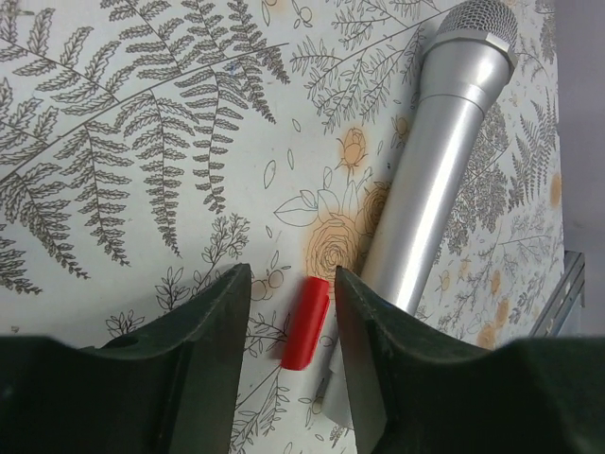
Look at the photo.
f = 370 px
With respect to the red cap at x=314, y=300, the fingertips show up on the left side of the frame.
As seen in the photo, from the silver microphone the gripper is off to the left.
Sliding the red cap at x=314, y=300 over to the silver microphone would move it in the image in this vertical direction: up.
